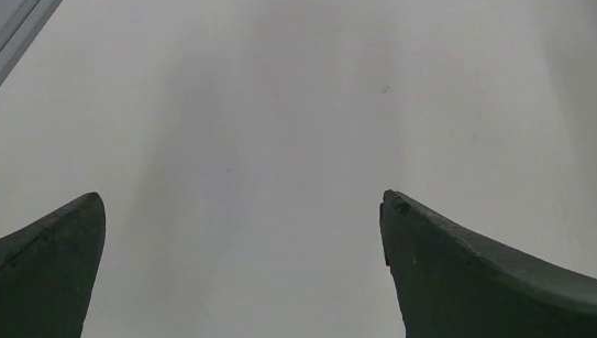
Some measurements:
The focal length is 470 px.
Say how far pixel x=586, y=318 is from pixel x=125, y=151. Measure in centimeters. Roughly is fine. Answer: 26 cm
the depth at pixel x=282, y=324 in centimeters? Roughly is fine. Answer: 24 cm
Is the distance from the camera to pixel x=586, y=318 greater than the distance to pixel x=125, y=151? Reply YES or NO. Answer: NO
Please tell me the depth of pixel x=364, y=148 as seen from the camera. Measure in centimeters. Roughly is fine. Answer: 30 cm
